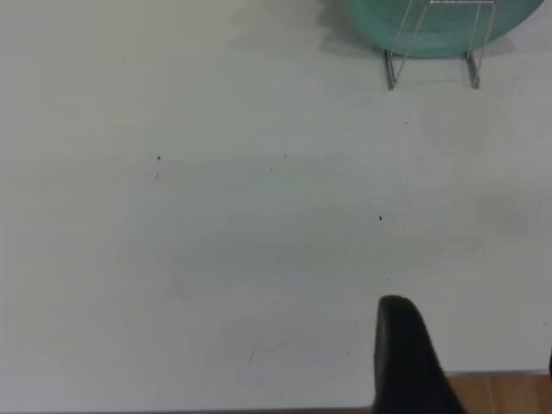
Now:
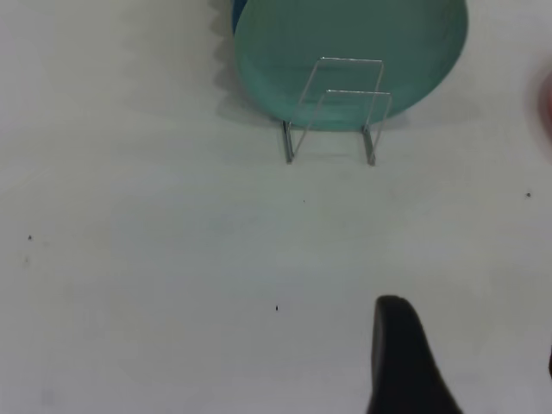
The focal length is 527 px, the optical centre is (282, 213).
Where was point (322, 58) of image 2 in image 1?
out of view
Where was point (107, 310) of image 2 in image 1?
[226, 216]
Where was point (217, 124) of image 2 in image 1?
[320, 57]
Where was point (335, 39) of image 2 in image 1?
out of view
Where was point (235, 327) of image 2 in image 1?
[340, 233]
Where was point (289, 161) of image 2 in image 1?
[391, 88]
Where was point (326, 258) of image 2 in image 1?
[428, 174]
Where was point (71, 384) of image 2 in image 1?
[197, 275]
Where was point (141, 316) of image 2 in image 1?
[256, 222]
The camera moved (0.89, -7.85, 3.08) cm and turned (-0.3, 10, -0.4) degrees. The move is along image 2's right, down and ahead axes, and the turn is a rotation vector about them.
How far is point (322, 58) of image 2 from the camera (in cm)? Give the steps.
In image 1: out of view, so can't triangulate
Depth ≈ 48.0 cm
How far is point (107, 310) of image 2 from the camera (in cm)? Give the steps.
In image 1: (226, 216)
Lens distortion: small
Corrected for the turn = (226, 216) rotated by (0.3, -10, 0.4) degrees = (130, 213)
Disparity in y = 213 − 310 = -97 px
Pixels from centre = 213 − 213 = 0 px
Depth = (focal length × move down − pixels from centre × move ahead) / disparity = (527 × (-7.85) − 0 × 3.08) / (-97) = (-4136.95 − 0) / (-97) = -4136.95 / (-97) = 42.6 cm
